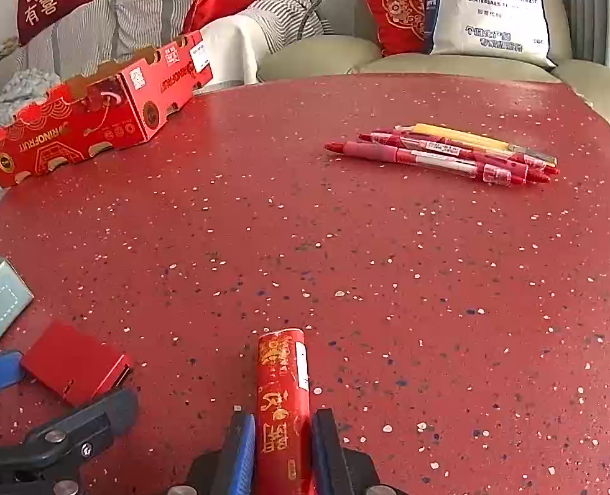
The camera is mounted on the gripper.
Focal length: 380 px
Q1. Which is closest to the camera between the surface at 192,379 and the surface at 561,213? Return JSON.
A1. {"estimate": "surface at 192,379"}

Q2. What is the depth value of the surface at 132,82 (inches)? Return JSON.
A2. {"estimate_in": 14.2}

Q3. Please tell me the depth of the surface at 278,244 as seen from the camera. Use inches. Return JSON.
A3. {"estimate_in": 8.1}

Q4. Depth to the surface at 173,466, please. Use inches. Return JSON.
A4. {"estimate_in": 4.6}

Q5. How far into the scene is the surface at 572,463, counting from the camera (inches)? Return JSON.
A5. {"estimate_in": 3.6}

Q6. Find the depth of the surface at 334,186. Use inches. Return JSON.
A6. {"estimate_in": 9.6}

